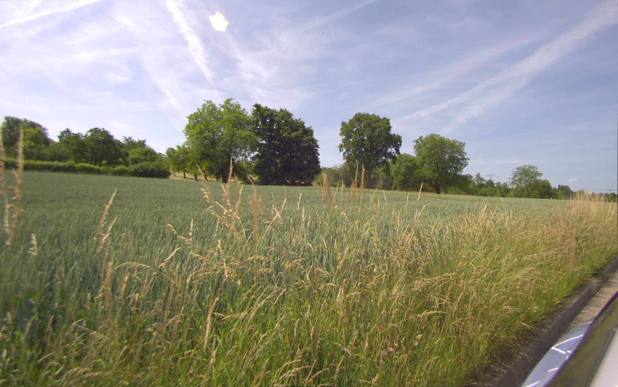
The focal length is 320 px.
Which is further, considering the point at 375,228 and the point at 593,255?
the point at 593,255

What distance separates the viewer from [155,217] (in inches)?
188

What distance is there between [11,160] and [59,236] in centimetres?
6398

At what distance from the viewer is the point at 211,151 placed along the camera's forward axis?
46638mm

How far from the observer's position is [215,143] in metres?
51.2

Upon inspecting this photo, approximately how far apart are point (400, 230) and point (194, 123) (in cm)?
5267

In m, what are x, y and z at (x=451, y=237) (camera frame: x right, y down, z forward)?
(2.38, 0.74, 5.18)

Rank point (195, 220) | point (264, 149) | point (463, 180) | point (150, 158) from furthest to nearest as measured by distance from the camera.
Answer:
point (463, 180)
point (150, 158)
point (264, 149)
point (195, 220)

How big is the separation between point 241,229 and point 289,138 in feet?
157

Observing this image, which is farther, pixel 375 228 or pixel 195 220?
pixel 375 228

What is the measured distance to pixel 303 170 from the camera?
53846 mm

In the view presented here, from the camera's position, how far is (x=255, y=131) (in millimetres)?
49716

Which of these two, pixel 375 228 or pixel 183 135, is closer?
pixel 375 228

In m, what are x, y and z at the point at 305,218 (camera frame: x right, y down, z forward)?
(0.02, 0.47, 5.56)

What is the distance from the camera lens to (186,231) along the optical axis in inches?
151

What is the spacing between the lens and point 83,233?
3751 millimetres

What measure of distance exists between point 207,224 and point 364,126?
7640 centimetres

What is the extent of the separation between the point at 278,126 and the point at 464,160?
52.0 m

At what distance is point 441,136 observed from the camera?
2960 inches

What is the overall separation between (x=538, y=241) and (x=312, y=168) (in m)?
48.8

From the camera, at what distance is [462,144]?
255ft

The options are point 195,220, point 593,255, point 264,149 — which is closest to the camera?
point 195,220

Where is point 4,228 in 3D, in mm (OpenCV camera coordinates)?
(-3197, 398, 3404)
